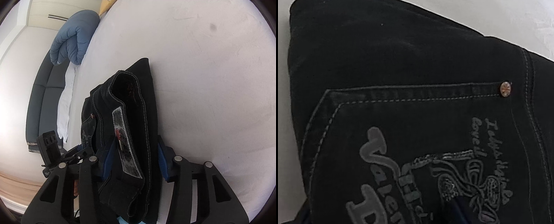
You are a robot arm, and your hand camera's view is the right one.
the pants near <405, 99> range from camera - 12 centimeters
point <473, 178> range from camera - 13 centimeters
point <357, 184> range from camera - 9 centimeters
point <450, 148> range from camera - 13 centimeters
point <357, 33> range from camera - 12 centimeters
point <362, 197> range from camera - 9 centimeters
